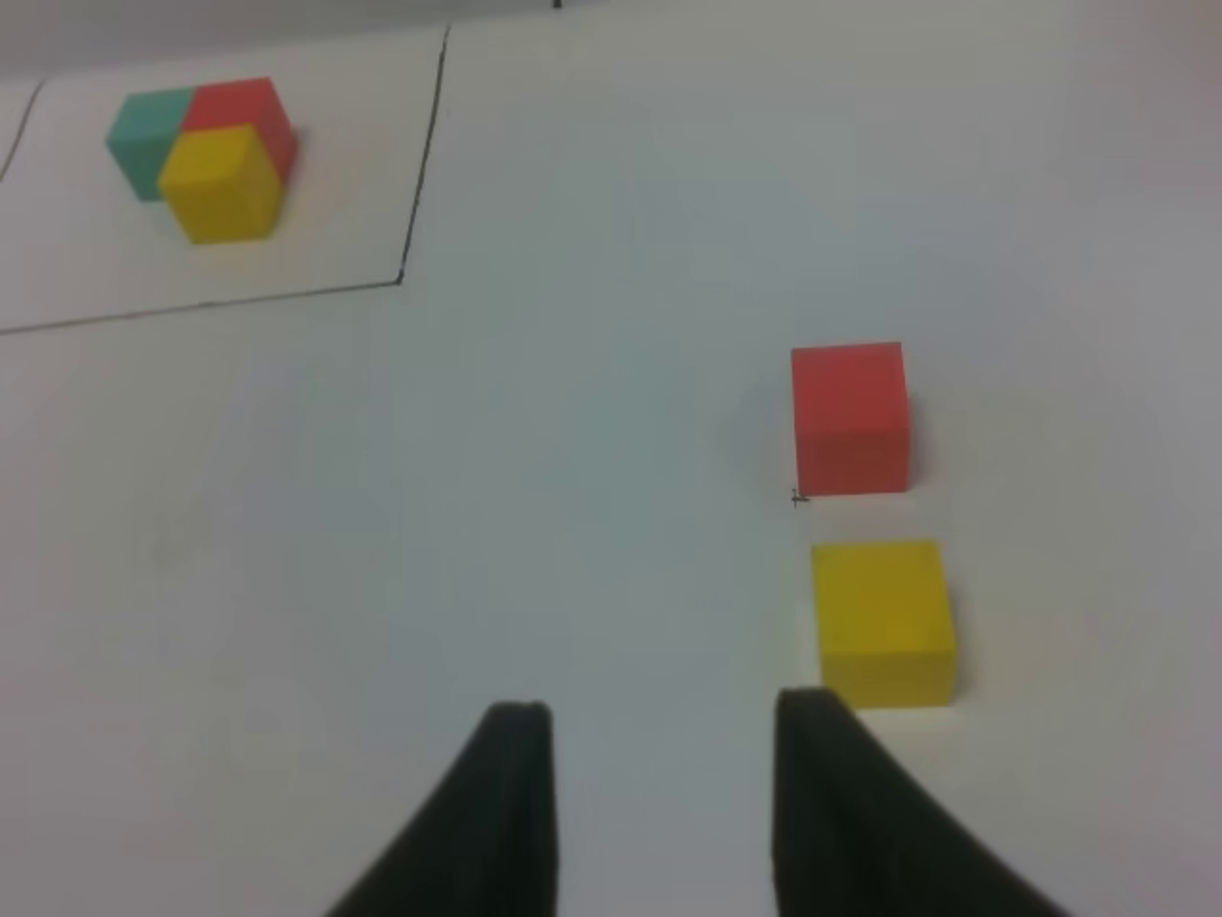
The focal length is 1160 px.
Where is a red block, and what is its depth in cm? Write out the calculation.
Location: (850, 392)
Endpoints: (848, 346), (855, 493)
Size in pixels = √((855 - 848)² + (493 - 346)²) = 147 px
True size ≈ 5.4 cm
Distance = focal length × true size / size in pixels = 1160 × 5.4 / 147 = 42.6 cm
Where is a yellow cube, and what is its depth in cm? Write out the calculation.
Location: (888, 648)
Endpoints: (878, 542), (893, 706)
Size in pixels = √((893 - 878)² + (706 - 542)²) = 165 px
True size ≈ 5.2 cm
Distance = focal length × true size / size in pixels = 1160 × 5.2 / 165 = 36.6 cm
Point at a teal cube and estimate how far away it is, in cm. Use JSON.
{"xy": [146, 125], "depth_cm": 59.2}
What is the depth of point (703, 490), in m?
0.447
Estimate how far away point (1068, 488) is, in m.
0.422
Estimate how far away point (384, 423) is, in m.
0.495
